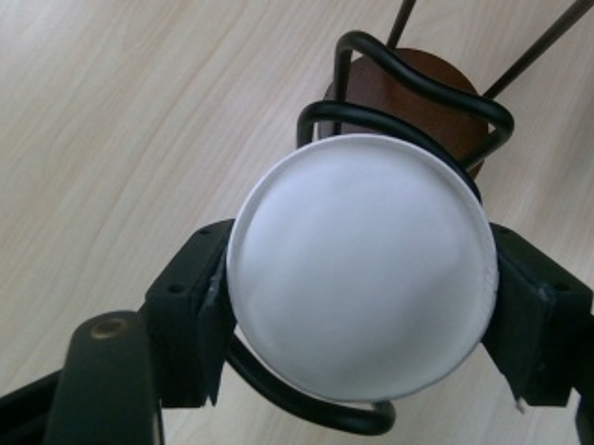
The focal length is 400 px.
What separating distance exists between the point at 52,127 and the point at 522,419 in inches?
13.34

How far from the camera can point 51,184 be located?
25.3 centimetres

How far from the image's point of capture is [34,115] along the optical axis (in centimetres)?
26.0

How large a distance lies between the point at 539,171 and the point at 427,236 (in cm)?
21.9

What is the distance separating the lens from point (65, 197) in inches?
9.90

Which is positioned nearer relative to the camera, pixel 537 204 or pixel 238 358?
pixel 238 358

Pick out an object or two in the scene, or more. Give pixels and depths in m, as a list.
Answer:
- top white cup [362, 266]: 0.082 m

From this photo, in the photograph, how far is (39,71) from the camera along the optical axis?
0.265m

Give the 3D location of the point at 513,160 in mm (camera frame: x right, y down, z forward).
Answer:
(140, -40, 255)

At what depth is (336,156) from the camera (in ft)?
0.270

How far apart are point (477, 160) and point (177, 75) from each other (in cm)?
19.7

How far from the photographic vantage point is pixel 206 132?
0.847 ft

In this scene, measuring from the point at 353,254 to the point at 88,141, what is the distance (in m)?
0.233

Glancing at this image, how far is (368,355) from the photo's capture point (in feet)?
0.263

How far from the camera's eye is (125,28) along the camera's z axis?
26.9 centimetres

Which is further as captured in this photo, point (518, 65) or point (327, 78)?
point (327, 78)

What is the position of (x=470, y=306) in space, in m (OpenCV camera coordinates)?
(0.035, 0.017, 0.079)

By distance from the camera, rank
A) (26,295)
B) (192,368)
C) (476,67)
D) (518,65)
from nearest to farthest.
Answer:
(192,368) → (518,65) → (26,295) → (476,67)
